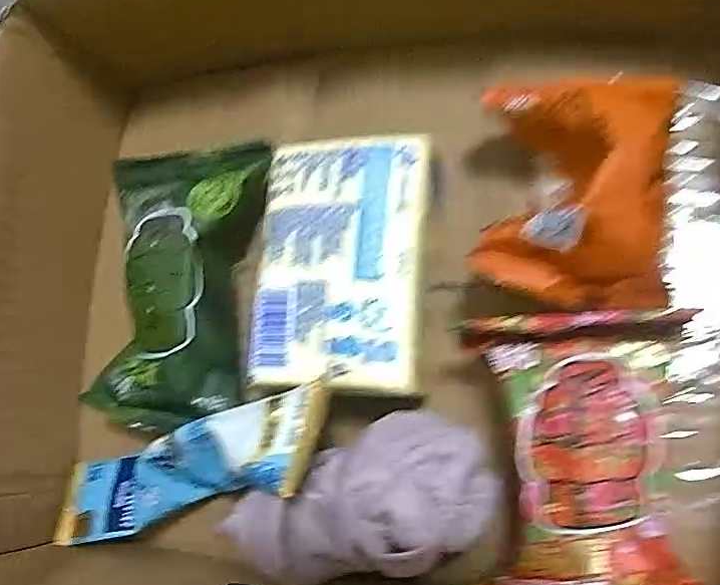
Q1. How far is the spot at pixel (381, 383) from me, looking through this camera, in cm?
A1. Around 18.8 cm.

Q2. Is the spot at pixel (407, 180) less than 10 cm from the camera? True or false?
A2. False

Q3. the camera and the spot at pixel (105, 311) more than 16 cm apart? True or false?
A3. True

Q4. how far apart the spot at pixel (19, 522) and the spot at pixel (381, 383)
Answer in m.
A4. Somewhere around 0.183 m.

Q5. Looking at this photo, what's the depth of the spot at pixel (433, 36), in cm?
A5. Maybe 25.3 cm.

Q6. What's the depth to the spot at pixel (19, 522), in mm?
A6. Depth: 234 mm.

